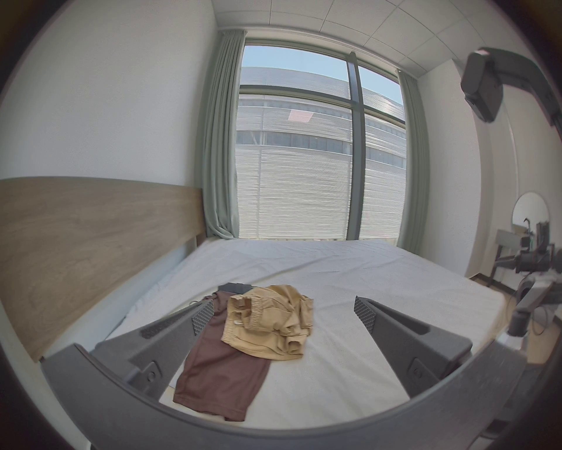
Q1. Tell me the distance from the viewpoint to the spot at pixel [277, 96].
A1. About 1.39 metres.

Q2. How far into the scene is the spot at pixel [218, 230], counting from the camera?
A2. About 1.32 metres.

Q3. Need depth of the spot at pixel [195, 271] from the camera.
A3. About 0.75 metres.

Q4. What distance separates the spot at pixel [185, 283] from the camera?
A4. About 0.62 metres.

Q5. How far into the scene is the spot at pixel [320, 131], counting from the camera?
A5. About 1.52 metres.

